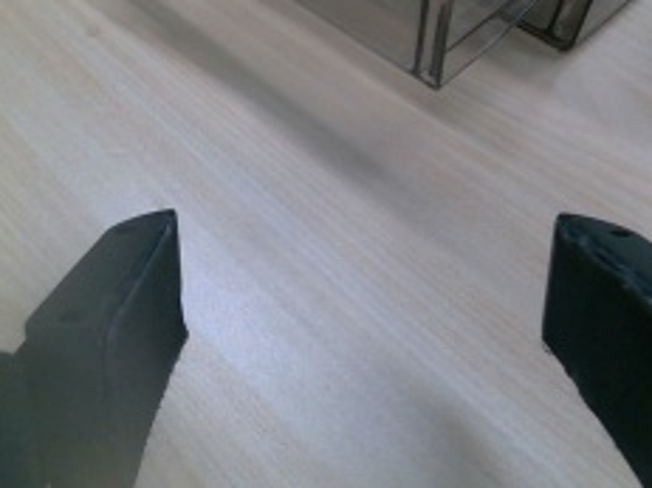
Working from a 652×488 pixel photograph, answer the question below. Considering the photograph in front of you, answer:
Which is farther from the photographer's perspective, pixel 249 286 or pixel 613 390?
pixel 249 286

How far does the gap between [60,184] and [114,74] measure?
0.045 metres

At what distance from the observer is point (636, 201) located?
0.169 meters

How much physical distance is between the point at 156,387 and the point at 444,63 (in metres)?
0.096

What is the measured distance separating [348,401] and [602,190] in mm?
93

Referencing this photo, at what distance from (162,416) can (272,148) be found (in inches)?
3.17

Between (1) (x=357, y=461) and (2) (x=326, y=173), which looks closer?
(1) (x=357, y=461)

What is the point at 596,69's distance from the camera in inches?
7.74

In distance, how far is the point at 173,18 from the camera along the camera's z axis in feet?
0.683

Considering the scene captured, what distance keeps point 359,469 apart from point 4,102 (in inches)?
5.96

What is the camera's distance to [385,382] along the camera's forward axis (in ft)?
0.461

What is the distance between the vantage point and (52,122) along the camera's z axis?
181 millimetres

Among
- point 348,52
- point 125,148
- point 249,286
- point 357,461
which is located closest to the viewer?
point 357,461

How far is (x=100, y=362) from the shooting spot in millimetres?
66

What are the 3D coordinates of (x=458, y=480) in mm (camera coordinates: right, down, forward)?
(27, 49, 130)

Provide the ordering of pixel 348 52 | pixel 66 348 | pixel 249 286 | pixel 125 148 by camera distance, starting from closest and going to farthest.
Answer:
pixel 66 348, pixel 249 286, pixel 125 148, pixel 348 52

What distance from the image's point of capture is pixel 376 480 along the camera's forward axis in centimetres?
12.9

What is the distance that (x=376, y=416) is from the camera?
0.136m

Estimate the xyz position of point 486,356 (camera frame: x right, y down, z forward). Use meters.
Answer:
(0.037, 0.026, 0.144)

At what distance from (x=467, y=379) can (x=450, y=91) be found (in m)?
0.093

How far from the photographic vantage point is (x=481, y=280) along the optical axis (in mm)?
155

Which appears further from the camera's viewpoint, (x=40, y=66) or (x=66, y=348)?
(x=40, y=66)

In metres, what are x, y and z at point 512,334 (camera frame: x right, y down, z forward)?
(0.044, 0.021, 0.148)
